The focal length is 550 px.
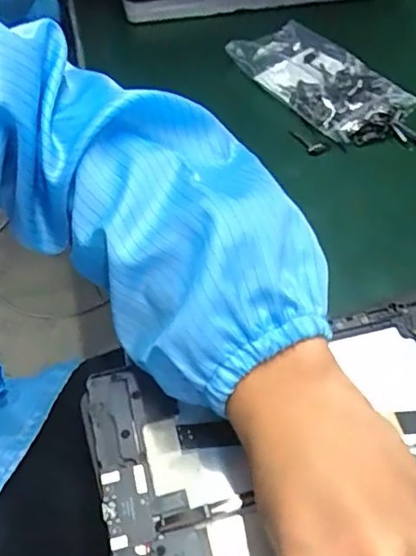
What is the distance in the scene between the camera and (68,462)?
43.6 cm

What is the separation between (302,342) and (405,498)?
75 mm

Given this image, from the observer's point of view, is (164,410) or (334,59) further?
(334,59)

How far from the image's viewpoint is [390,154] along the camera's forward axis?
44.1 centimetres

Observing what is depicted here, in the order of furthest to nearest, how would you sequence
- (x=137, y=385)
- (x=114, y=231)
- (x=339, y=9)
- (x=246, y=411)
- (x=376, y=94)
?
1. (x=339, y=9)
2. (x=376, y=94)
3. (x=137, y=385)
4. (x=114, y=231)
5. (x=246, y=411)

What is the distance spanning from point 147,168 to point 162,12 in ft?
1.122

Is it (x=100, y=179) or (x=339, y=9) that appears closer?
(x=100, y=179)

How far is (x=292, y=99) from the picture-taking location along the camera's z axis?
0.471m

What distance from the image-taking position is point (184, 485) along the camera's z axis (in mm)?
258

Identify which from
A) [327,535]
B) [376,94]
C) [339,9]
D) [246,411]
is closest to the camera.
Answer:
[327,535]

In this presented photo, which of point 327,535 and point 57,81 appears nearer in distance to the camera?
point 327,535

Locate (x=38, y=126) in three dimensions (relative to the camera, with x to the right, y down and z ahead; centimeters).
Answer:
(-8.2, -7.3, 28.5)

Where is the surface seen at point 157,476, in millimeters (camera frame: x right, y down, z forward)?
(-25, 97, 261)

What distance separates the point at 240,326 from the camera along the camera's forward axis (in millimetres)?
230

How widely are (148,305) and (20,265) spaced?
113.1cm

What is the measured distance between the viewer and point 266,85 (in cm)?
48.4

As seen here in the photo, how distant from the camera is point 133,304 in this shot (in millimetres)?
272

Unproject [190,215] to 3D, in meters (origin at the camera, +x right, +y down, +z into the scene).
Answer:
(-0.008, -0.027, 0.251)

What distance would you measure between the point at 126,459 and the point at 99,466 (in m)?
0.014

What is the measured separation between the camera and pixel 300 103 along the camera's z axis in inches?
18.40

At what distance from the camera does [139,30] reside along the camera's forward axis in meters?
0.577

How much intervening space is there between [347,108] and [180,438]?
11.82 inches

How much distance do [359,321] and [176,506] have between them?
0.146m
